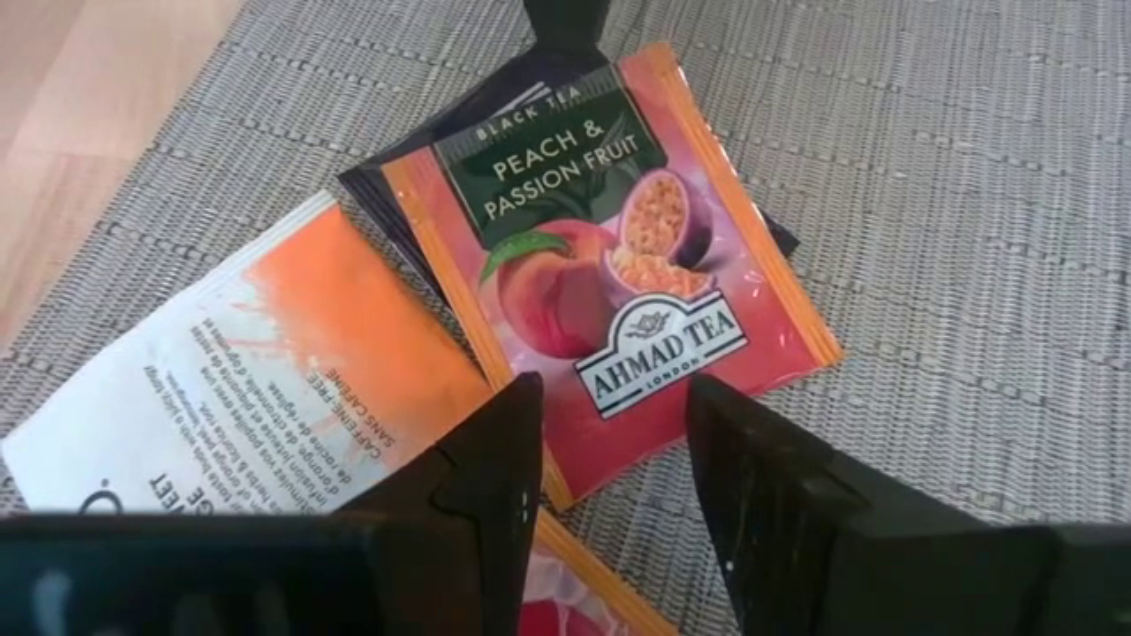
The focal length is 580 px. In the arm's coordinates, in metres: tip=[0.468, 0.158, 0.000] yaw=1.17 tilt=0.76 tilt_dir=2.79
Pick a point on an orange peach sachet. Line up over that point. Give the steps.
Orange peach sachet: at (612, 265)
Spot straight below the gripper: (621, 416)
Gap right in the image ≈ -0.001 m
Gap up in the image ≈ 0.028 m
Image right, in the arm's axes = (cos(yaw), sin(yaw)) = (cos(1.17), sin(1.17)) = (0.390, 0.921)
Image up, in the arm's axes = (-sin(yaw), cos(yaw)) = (-0.921, 0.390)
Move = gap right × image right + gap up × image up = -0.001 × (0.390, 0.921) + 0.028 × (-0.921, 0.390) = (-0.026, 0.010) m
Goal = tip + move = (0.468, 0.158) + (-0.026, 0.010) = (0.442, 0.168) m
Distance to move = √((-0.026)² + 0.010²) = 0.028 m
Lined up already (within 0.02 m)? 0.028 ≥ 0.02, so no
